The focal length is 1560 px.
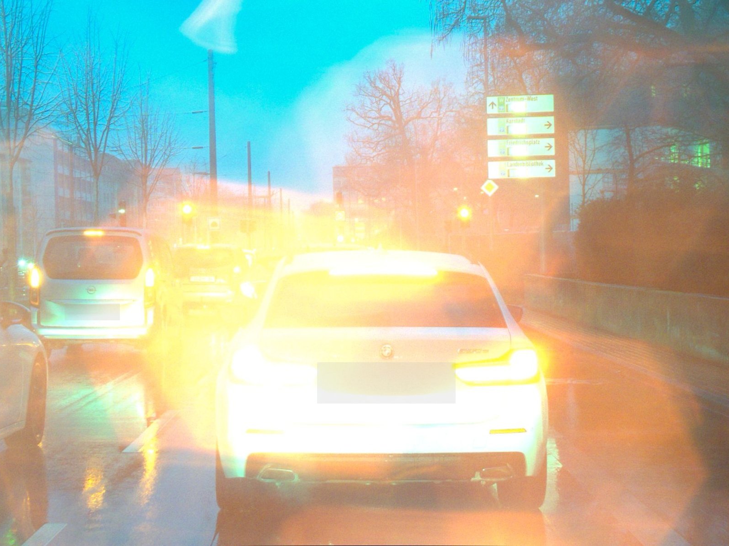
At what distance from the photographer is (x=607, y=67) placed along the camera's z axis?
4022cm

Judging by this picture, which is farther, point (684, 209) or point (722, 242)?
point (684, 209)

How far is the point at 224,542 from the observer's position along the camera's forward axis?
7.77m

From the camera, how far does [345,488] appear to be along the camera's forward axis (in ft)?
25.6

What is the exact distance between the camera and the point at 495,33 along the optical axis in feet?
133

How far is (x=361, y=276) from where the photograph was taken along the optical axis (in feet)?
26.7

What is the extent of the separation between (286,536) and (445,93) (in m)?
33.6

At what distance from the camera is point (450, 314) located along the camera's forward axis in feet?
25.9

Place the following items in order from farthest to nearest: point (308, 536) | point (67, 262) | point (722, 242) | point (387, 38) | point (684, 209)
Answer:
1. point (387, 38)
2. point (684, 209)
3. point (722, 242)
4. point (67, 262)
5. point (308, 536)

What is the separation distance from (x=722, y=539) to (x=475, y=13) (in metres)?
33.8

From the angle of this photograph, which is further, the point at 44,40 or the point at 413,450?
the point at 44,40

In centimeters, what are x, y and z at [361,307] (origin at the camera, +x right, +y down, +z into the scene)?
(-2, 17, 791)

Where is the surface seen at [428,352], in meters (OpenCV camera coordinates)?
(0.32, 0.40, 7.86)

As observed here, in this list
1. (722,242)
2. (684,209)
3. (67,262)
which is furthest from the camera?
(684,209)

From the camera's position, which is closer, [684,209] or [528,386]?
[528,386]

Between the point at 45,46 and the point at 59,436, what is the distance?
422 inches

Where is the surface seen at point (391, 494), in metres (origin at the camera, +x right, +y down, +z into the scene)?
(0.13, 1.11, 7.83)

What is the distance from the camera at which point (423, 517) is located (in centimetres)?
782

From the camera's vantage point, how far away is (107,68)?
39090 millimetres

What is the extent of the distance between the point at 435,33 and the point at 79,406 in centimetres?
2249

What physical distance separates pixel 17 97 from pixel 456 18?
588 inches

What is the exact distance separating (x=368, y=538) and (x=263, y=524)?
0.54 metres

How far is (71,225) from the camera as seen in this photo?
20554mm
